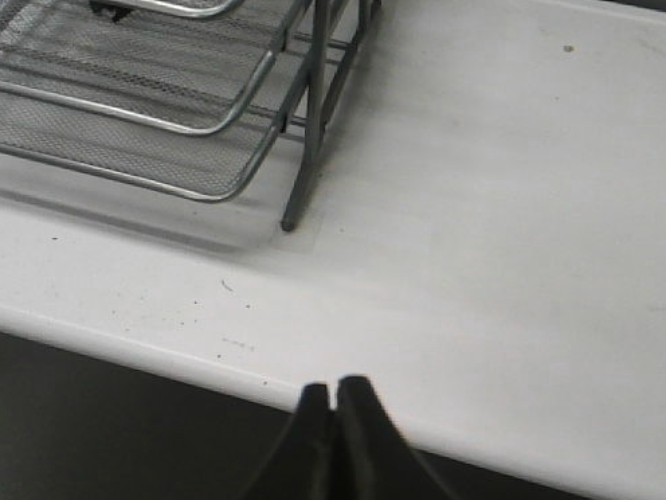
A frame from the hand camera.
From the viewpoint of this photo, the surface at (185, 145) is 48.8 centimetres away.
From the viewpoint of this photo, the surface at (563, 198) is 47.9 centimetres away.
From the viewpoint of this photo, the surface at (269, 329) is 40.0 centimetres away.
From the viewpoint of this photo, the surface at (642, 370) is 39.8 centimetres away.
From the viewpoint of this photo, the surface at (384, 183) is 47.9 centimetres away.
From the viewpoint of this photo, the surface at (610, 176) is 49.5 centimetres away.
